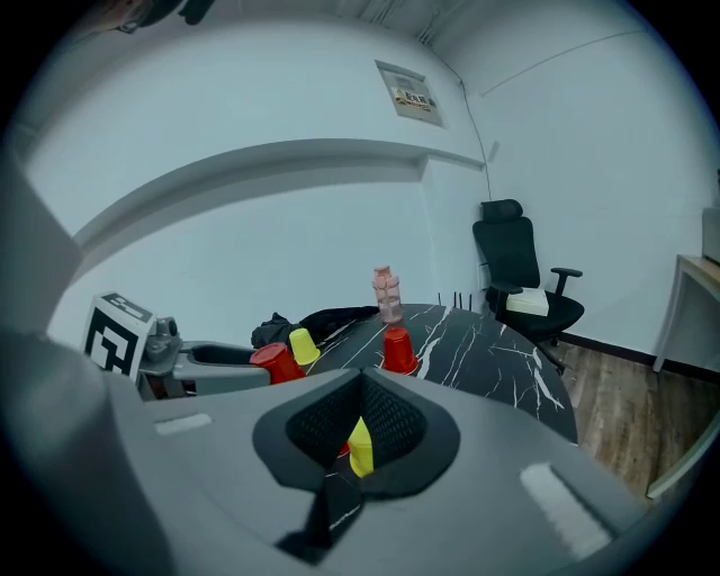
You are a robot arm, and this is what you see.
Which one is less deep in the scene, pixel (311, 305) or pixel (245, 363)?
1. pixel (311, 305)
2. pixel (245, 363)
2.
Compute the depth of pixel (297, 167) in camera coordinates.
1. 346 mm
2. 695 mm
2.
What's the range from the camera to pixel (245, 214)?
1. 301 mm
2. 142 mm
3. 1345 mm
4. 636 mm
4.
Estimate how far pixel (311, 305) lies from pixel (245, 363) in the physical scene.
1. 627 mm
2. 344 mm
1.
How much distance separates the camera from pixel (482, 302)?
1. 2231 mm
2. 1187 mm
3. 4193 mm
2.
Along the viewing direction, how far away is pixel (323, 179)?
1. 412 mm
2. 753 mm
2.
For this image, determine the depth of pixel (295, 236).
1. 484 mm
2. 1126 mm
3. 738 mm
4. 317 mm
3.
